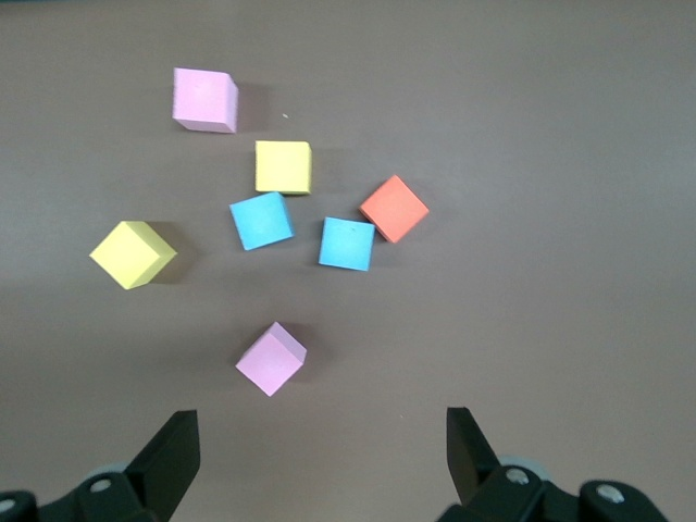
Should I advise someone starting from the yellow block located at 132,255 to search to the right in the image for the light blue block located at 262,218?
yes

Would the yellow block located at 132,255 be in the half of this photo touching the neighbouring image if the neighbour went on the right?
no

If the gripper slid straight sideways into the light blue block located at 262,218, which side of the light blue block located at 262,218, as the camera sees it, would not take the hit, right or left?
left

